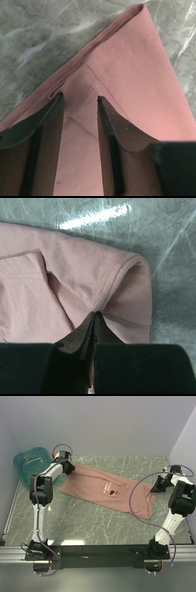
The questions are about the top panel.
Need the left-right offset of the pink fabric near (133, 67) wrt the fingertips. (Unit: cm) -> 4.3 centimeters to the right
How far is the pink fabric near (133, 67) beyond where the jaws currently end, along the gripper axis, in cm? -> 3.7 centimeters
